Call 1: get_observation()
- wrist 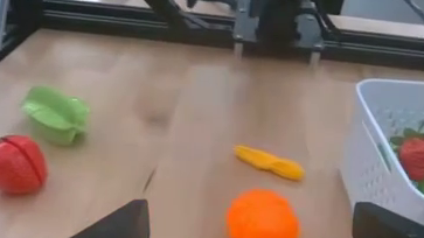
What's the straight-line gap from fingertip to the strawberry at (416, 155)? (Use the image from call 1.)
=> About 269 millimetres
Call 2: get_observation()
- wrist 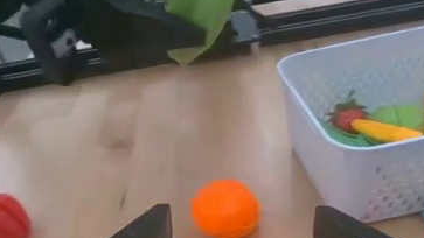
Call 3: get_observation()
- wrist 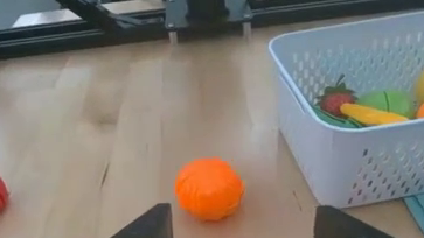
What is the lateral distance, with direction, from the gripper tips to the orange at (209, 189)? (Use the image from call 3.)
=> Left: 12 millimetres
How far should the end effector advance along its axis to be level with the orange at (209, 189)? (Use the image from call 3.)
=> About 161 millimetres
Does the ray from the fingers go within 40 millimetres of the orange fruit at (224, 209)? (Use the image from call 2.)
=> No
